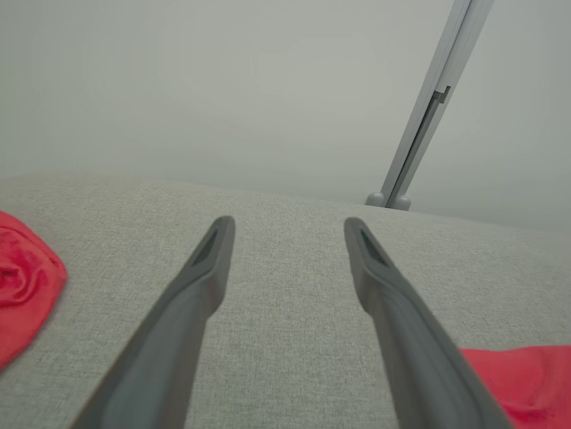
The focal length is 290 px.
Quick one: depth of the surface at column 146, row 68?
553 millimeters.

How far away does the surface at column 25, row 404 sit from the point where this was shot?
160 millimeters.

Please report the distance between the lens and the surface at column 30, row 301.
203 millimeters.

Find the distance between the surface at column 555, row 276 and the camera.
321 millimeters.

The surface at column 21, row 249 and the surface at column 564, row 292: which of them is farther from the lens?
The surface at column 564, row 292.

What distance separates the surface at column 342, row 30 from the camera?
505 millimeters.

